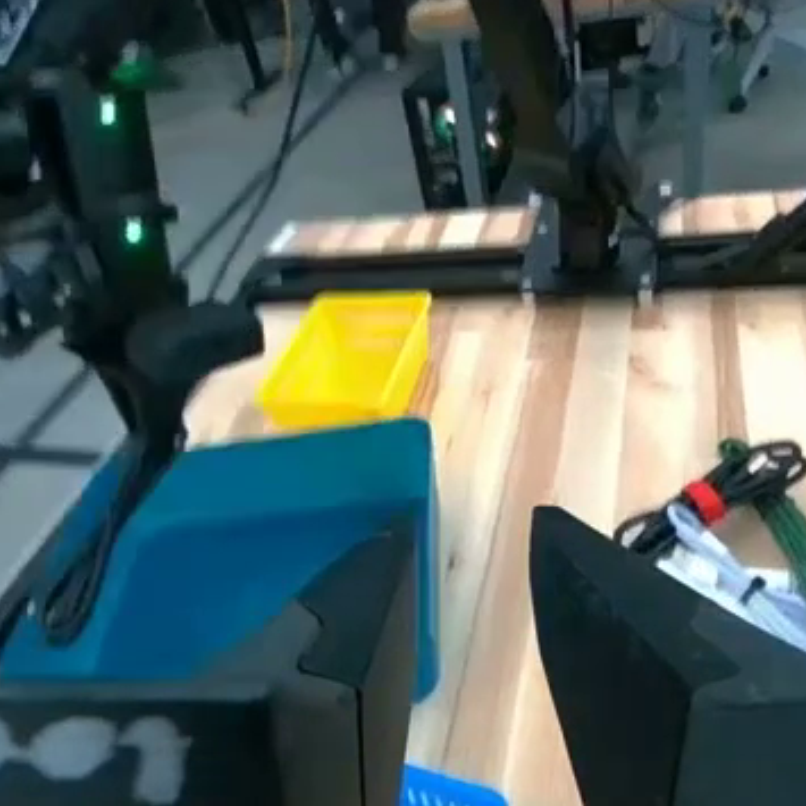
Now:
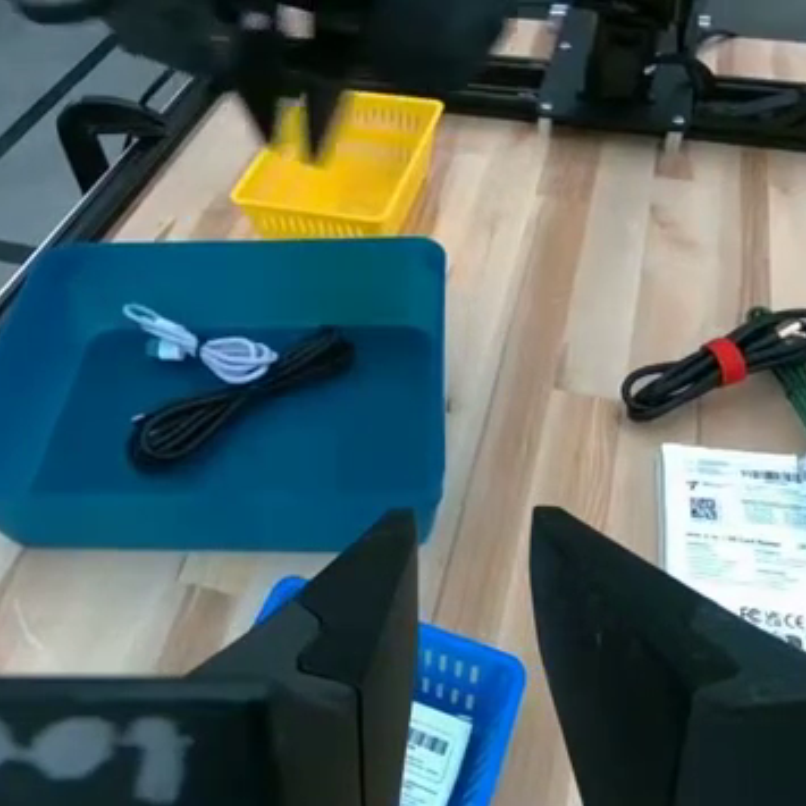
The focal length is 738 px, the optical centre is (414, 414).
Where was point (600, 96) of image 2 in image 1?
[573, 268]
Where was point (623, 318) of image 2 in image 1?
[608, 464]
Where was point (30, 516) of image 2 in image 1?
hidden
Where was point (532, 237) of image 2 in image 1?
[523, 399]
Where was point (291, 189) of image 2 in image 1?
[307, 385]
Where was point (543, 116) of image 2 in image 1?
[526, 291]
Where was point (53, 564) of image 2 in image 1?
hidden
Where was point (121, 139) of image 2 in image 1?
hidden
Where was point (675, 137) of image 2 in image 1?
[646, 293]
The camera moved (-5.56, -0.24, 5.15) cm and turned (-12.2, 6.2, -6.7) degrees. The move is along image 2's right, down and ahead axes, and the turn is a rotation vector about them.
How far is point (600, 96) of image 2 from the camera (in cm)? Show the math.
Same point in image 1: (573, 268)
Lens distortion: small
Without the rotation = (573, 268) rotated by (12.2, -6.2, 6.7) degrees = (525, 116)
Parallax in x = 525 − 600 = -75 px
Pixels from centre = 525 − 414 = 111 px
Depth = (focal length × move right − pixels from centre × move ahead) ÷ parallax = (738 × (-5.56) − 111 × 5.15) ÷ (-75) = (-4103.28 − 571.65) ÷ (-75) = -4674.93 ÷ (-75) = 62.3 cm
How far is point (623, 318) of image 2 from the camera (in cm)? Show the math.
Same point in image 1: (608, 464)
Lens distortion: small
Without the rotation = (608, 464) rotated by (12.2, -6.2, 6.7) degrees = (528, 324)
Parallax in x = 528 − 623 = -95 px
Pixels from centre = 528 − 414 = 114 px
Depth = (focal length × move right − pixels from centre × move ahead) ÷ parallax = (738 × (-5.56) − 114 × 5.15) ÷ (-95) = (-4103.28 − 587.1) ÷ (-95) = -4690.38 ÷ (-95) = 49.4 cm
